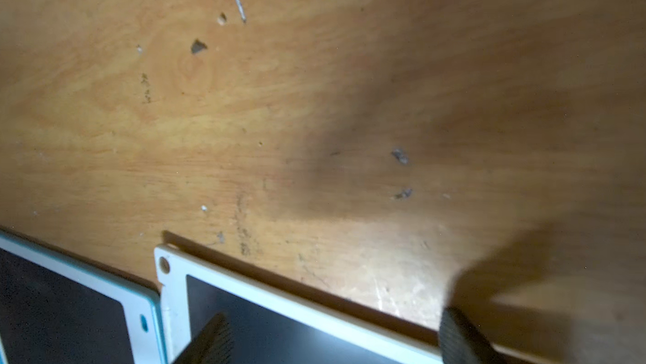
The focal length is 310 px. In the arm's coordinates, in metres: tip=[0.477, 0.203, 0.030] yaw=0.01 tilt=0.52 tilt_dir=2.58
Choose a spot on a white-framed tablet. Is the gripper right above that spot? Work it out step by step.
White-framed tablet: pixel (71, 320)
Where the gripper would land: (345, 295)
Gap right in the picture ≈ -0.201 m
Gap up in the picture ≈ -0.080 m
Picture right, in the arm's axes = (cos(yaw), sin(yaw)) = (cos(0.01), sin(0.01)) = (1.000, 0.010)
Picture up, in the arm's axes = (-sin(yaw), cos(yaw)) = (-0.010, 1.000)
Move = gap right × picture right + gap up × picture up = -0.201 × (1.000, 0.010) + (-0.080) × (-0.010, 1.000) = (-0.200, -0.082) m
Goal = tip + move = (0.477, 0.203) + (-0.200, -0.082) = (0.277, 0.121) m
Length of the move = √((-0.200)² + (-0.082)²) = 0.216 m
Lined up (within 0.02 m)? 0.216 ≥ 0.02, so no
